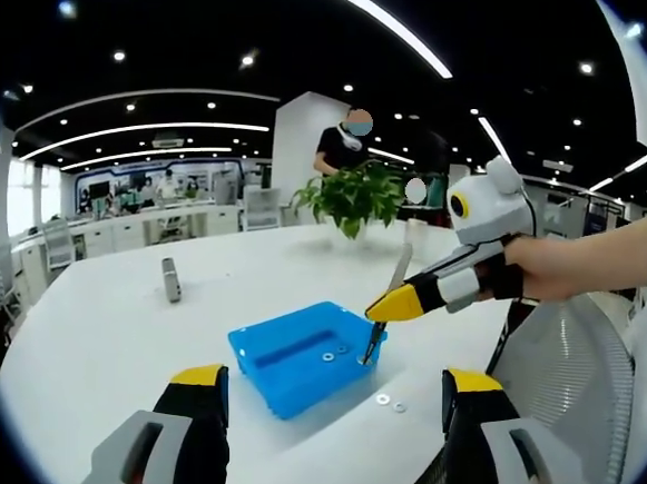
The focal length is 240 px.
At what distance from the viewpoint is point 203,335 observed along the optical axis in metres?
0.33

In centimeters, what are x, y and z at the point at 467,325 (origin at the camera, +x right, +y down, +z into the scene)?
(27.0, 15.5, 36.4)

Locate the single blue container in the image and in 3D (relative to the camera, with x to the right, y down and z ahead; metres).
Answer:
(291, 368), at (-0.044, 0.162, 0.269)

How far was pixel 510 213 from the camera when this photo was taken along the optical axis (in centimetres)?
15.4

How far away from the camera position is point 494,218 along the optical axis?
0.16m

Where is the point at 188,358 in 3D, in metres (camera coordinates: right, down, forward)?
(-0.195, 0.161, 0.264)

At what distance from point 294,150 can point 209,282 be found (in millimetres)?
3116

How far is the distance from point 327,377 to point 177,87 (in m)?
3.93

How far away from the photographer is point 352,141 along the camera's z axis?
1.65 meters

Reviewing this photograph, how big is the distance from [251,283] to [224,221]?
2.28m

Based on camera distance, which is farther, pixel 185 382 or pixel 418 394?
pixel 418 394

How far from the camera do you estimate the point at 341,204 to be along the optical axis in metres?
0.77

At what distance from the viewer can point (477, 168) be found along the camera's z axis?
13.977ft

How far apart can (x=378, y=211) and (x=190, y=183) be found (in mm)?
5163

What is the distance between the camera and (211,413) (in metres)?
0.06

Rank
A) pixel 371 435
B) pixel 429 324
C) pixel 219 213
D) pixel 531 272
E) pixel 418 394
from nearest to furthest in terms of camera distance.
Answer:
1. pixel 531 272
2. pixel 371 435
3. pixel 418 394
4. pixel 429 324
5. pixel 219 213

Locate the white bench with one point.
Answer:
(101, 334)

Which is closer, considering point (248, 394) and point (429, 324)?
point (248, 394)

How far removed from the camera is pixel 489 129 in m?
2.97
